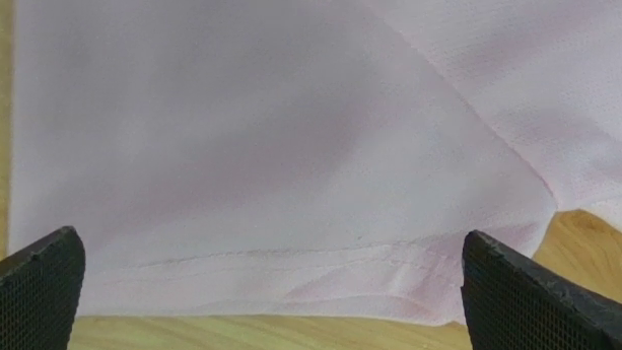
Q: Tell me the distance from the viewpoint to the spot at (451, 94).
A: 8.0 inches
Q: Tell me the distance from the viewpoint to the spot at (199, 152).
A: 7.5 inches
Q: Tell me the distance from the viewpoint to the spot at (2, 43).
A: 6.4 inches
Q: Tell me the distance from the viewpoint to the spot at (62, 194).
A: 7.2 inches
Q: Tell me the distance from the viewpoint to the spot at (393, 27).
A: 7.4 inches
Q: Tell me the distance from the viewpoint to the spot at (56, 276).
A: 5.0 inches
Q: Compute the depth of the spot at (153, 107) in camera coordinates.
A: 7.1 inches
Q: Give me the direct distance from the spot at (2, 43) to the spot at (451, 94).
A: 5.0 inches
